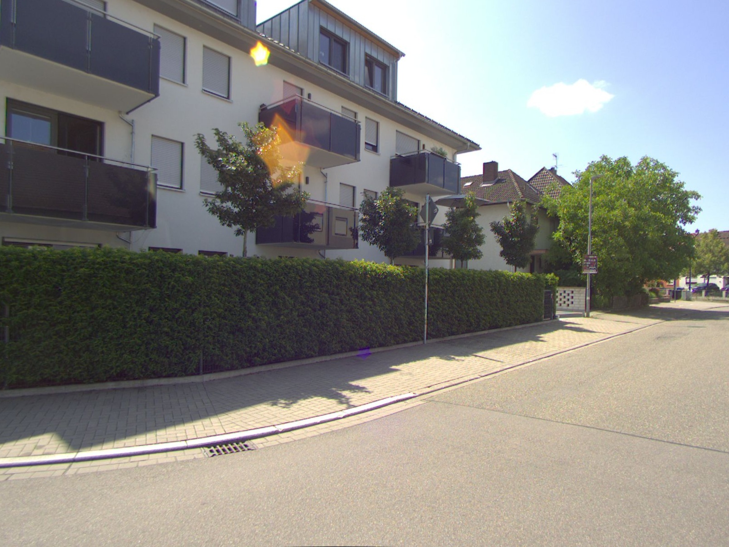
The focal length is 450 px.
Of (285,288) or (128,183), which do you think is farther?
(128,183)

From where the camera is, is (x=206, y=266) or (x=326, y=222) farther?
(x=326, y=222)

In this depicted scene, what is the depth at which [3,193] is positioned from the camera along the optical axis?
7.49 m

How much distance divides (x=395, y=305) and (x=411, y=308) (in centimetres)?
83

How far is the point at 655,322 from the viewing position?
18.6m

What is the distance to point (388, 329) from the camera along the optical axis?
417 inches

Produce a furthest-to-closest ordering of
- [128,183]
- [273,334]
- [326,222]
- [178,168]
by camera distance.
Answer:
[326,222]
[178,168]
[128,183]
[273,334]

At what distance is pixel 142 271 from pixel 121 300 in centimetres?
50

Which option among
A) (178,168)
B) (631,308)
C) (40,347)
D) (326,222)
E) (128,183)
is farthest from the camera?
(631,308)

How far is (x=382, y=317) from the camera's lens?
34.2ft

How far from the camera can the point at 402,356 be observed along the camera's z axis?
9317 millimetres

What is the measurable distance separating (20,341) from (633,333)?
15664 mm

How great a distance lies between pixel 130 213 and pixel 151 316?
3629mm

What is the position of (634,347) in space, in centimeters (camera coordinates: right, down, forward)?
(658, 173, 1130)

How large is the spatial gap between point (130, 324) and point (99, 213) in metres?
3.51

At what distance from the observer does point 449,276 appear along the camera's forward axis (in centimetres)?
1267

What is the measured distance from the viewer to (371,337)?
10.1 m

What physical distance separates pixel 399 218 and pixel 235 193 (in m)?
4.77

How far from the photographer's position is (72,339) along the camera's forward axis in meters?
6.15

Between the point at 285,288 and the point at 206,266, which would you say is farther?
the point at 285,288

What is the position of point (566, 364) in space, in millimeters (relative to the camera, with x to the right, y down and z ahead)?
(3883, 1691, 8851)

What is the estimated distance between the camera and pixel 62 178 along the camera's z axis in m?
8.12

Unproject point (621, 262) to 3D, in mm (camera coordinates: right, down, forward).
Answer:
(14311, -581, 25854)
